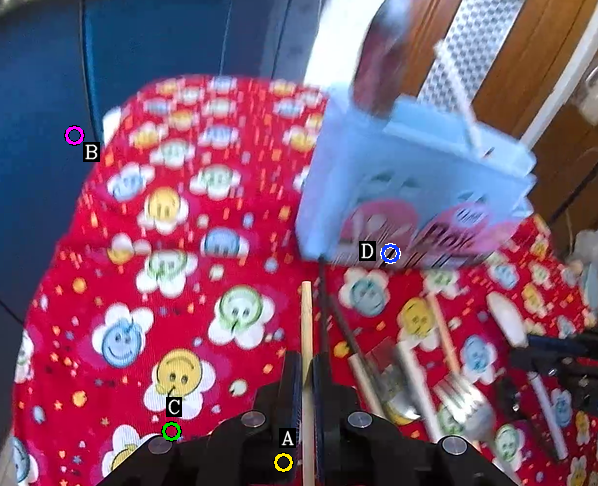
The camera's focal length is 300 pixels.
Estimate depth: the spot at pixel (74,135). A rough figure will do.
Approximately 0.46 m.
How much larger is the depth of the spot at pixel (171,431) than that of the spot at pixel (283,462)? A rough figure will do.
Approximately 0.06 m.
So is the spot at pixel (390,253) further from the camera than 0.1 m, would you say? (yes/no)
Yes.
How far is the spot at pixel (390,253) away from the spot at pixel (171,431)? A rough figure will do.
Approximately 0.18 m.
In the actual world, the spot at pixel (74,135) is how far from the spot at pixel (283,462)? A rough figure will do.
Approximately 0.67 m.
